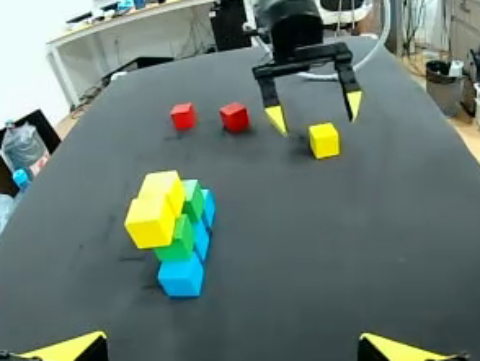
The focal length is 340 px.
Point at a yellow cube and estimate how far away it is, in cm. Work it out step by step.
Position in the image: (147, 221)
Endpoints: (150, 196), (150, 247)
Size in pixels = 247 − 196 = 51 px
Real size ≈ 4.1 cm
Distance from the camera = focal length × real size ÷ size in pixels = 340 × 4.1 ÷ 51 = 27.3 cm
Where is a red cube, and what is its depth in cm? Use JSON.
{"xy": [185, 116], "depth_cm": 52.4}
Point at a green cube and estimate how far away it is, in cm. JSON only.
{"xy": [180, 247], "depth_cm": 29.0}
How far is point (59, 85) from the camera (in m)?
2.646
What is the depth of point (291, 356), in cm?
24.9
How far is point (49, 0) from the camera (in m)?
2.294
